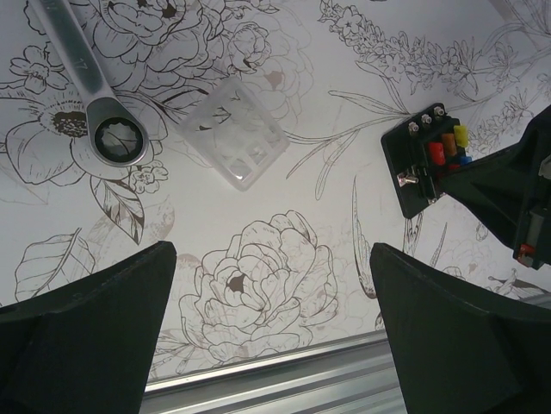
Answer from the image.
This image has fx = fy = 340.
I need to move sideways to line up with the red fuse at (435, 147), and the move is 0.138 m to the right.
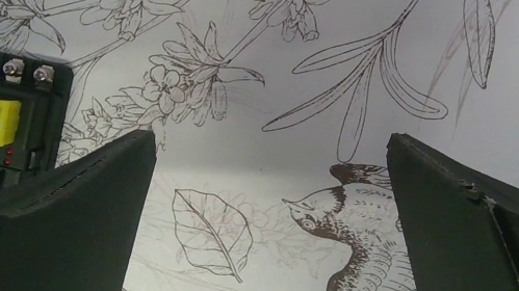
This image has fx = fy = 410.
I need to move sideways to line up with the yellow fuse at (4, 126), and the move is 0.109 m to the left.
